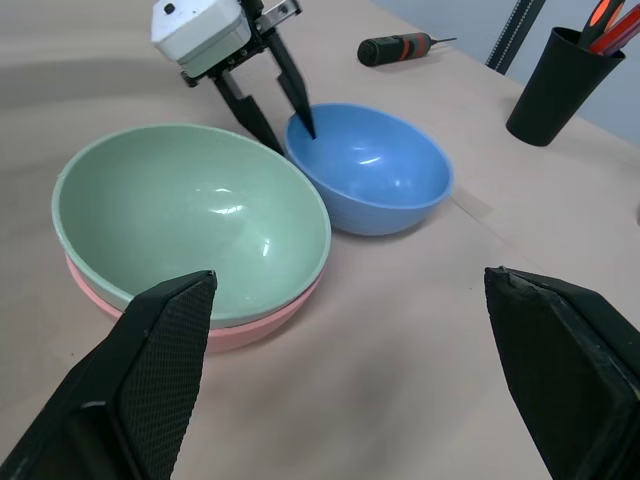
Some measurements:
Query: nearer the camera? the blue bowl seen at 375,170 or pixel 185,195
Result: Pixel 185,195.
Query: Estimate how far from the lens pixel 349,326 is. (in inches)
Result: 10.1 in.
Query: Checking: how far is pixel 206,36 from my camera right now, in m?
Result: 0.219 m.
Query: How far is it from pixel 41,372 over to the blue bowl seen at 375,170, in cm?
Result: 28.6 cm.
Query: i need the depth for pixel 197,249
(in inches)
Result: 10.1 in.
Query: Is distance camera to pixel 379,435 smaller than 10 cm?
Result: No.
